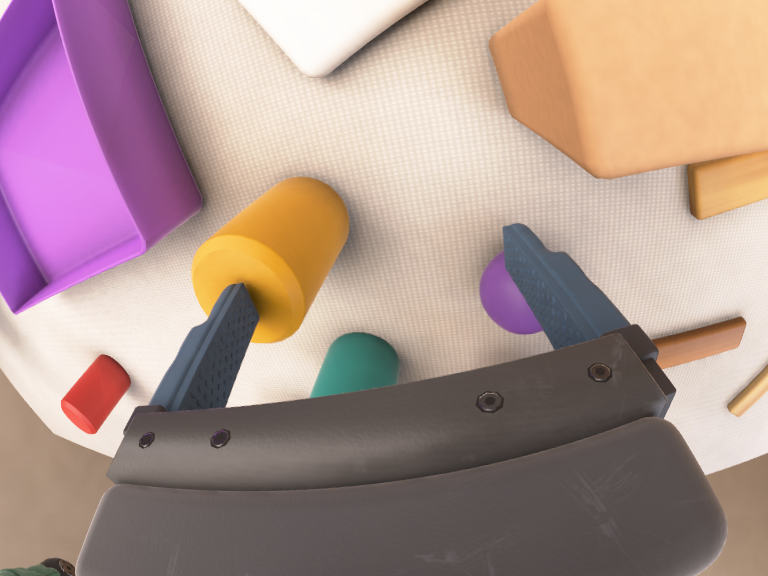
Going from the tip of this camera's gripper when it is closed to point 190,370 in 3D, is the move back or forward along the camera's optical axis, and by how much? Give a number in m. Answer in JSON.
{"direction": "back", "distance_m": 0.047}

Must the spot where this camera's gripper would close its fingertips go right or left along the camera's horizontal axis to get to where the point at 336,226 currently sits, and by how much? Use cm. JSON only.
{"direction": "left", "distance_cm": 2.3}

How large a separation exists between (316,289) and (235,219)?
2.08 inches

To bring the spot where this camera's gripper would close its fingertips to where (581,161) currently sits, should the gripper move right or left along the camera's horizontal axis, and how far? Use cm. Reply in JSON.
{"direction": "right", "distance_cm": 5.5}

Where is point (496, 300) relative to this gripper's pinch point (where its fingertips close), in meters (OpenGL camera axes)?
(0.067, -0.013, -0.047)

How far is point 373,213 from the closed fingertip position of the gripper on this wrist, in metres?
0.089

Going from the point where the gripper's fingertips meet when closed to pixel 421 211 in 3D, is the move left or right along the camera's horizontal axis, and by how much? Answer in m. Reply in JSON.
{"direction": "right", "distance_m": 0.028}

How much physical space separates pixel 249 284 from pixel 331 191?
0.090 metres

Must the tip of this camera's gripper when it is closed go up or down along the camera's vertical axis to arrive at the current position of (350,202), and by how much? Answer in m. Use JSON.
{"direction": "up", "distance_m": 0.048}

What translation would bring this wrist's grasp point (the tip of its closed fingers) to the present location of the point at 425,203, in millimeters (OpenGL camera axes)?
(30, 46, -69)

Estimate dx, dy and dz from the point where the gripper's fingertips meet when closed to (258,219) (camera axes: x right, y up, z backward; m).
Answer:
(-0.054, 0.026, -0.010)

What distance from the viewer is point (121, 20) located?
0.156 m

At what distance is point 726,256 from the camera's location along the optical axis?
196 millimetres

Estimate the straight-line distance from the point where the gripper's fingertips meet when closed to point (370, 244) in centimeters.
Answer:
9.4

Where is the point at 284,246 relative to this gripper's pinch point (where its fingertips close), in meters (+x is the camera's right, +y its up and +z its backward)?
(-0.039, 0.012, -0.004)

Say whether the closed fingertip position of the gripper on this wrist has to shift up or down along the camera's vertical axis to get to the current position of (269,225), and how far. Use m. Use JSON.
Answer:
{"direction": "up", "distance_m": 0.023}

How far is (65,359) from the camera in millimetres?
432

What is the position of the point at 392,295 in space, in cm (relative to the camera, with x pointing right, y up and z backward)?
(0.6, -0.5, -26.3)

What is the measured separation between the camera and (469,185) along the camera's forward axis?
0.211 meters
